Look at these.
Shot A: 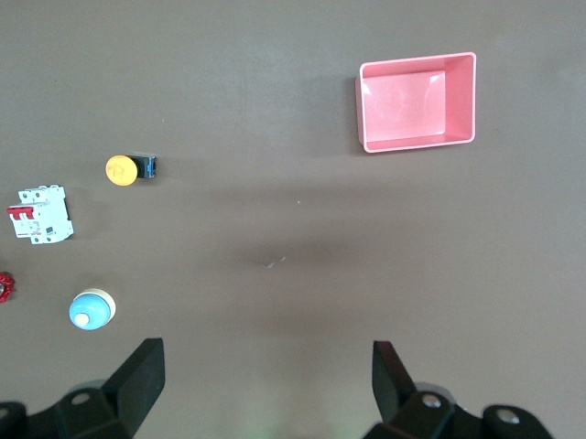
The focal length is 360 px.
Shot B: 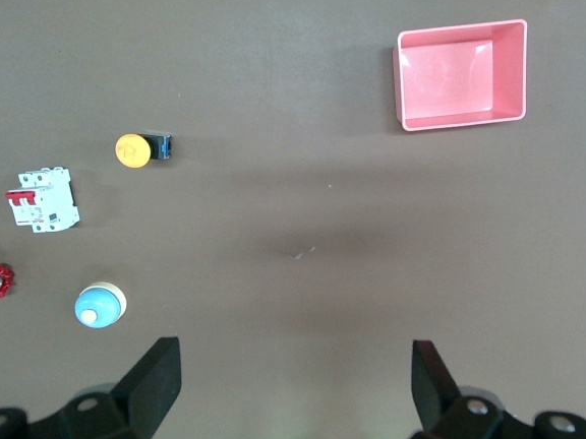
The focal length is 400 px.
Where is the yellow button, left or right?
Left
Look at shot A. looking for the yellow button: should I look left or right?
Left
